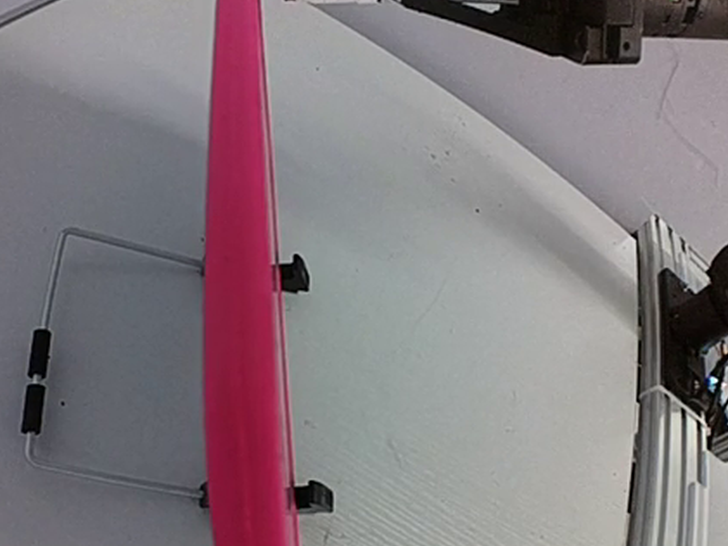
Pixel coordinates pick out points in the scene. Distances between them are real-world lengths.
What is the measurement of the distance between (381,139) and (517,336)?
9.15 inches

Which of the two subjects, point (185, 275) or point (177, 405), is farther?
point (185, 275)

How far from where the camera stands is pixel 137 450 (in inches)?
11.60

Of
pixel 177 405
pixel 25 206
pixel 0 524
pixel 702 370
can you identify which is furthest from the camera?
pixel 702 370

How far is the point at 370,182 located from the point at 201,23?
0.254 meters

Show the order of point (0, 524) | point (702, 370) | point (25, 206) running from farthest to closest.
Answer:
point (702, 370)
point (25, 206)
point (0, 524)

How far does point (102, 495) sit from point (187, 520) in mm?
48

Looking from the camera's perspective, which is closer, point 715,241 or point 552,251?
point 552,251

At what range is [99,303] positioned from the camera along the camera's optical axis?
334 mm

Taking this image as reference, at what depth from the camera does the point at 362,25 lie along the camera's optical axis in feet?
2.324

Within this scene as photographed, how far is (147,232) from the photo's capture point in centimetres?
38.2

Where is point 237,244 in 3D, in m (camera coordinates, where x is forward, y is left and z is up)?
(0.053, 0.012, 0.003)

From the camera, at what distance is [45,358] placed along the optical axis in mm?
283

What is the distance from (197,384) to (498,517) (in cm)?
22.8

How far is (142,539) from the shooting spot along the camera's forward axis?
268 millimetres

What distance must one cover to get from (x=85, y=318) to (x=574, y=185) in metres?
0.647

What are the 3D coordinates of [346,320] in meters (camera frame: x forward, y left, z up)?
(0.421, 0.012, -0.034)

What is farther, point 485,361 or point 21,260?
point 485,361

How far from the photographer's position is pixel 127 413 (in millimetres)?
304

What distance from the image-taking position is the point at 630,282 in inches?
26.44

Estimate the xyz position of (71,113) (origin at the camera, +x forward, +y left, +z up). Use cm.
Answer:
(41.2, 22.6, 13.0)

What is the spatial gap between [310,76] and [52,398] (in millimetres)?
425

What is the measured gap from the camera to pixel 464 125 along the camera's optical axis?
2.236 feet
